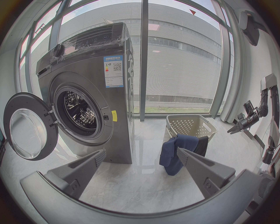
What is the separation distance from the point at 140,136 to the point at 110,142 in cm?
49.6

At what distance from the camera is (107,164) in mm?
534

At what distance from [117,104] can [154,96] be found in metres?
0.901

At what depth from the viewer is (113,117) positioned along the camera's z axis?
31.8cm

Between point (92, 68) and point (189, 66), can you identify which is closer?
point (92, 68)

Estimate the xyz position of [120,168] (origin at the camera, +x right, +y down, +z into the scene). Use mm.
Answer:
(-156, 461, 512)

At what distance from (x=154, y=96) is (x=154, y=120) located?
36.5cm

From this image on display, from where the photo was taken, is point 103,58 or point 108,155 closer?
point 103,58

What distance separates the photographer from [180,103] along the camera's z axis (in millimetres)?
1180

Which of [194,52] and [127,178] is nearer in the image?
[127,178]

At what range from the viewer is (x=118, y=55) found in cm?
20.8

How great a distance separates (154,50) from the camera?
31.83 inches

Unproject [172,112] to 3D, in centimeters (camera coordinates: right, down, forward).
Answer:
(57.3, 2.6, 124.8)

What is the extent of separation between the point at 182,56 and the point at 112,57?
111.2cm

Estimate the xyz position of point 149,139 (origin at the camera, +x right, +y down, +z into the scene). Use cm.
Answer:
(10.5, 31.0, 80.6)

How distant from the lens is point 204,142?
0.380m

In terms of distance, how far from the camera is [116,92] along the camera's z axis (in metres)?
0.268

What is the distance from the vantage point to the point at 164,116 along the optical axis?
1.163 m

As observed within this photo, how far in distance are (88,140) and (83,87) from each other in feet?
1.142

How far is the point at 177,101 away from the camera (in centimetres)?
116.6

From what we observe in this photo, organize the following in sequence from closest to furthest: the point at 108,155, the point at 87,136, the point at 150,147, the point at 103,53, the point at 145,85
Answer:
the point at 103,53
the point at 87,136
the point at 108,155
the point at 150,147
the point at 145,85

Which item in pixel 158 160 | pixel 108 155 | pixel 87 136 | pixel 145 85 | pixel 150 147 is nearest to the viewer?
pixel 87 136

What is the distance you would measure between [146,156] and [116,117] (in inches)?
20.19
